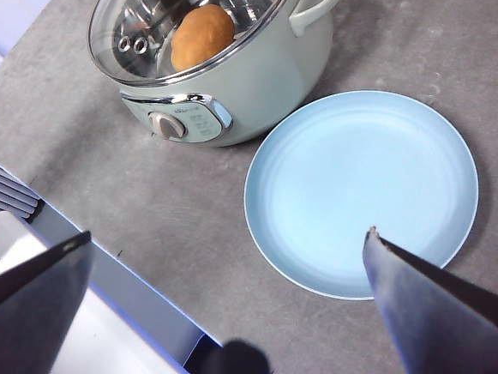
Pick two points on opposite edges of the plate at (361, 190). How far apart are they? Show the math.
True size ≈ 20.0 cm
Opposite edges: (254, 240), (466, 144)
Size in pixels = √((466 − 254)² + (240 − 144)²) = 233 px
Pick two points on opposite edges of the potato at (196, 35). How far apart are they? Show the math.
True size ≈ 7.2 cm
Opposite edges: (171, 49), (230, 19)
Size in pixels = √((230 − 171)² + (49 − 19)²) = 66 px
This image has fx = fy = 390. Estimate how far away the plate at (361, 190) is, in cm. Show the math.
Distance from the camera = focal length × true size ÷ size in pixels = 390 × 20.0 ÷ 233 = 33.5 cm
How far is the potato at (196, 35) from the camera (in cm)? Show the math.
Distance from the camera = focal length × true size ÷ size in pixels = 390 × 7.2 ÷ 66 = 42.5 cm
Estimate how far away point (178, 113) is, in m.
0.37
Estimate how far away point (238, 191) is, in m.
0.42
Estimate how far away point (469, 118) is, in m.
0.35
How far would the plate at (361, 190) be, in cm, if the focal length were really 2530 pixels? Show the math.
Distance from the camera = focal length × true size ÷ size in pixels = 2530 × 20.0 ÷ 233 = 217.2 cm
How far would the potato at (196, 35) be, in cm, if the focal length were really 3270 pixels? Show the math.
Distance from the camera = focal length × true size ÷ size in pixels = 3270 × 7.2 ÷ 66 = 356.7 cm
